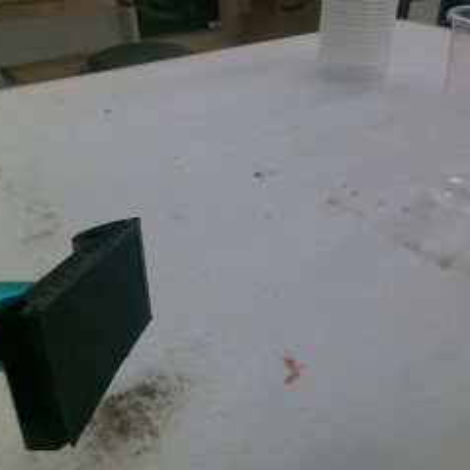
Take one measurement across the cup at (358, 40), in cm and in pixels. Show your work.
Real size ≈ 6.6 cm
Endpoints: (321, 38), (391, 42)
Apparent size = sqrt((391 - 321)^2 + (42 - 38)^2) = 70 px
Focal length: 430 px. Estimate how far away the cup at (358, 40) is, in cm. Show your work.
Distance from the camera = focal length * real size / apparent size = 430 * 6.6 / 70 = 40.5 cm
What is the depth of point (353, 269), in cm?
18.9
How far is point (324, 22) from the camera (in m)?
0.399
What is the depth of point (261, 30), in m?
2.547
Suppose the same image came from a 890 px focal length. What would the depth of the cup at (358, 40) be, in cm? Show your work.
Distance from the camera = focal length * real size / apparent size = 890 * 6.6 / 70 = 83.9 cm
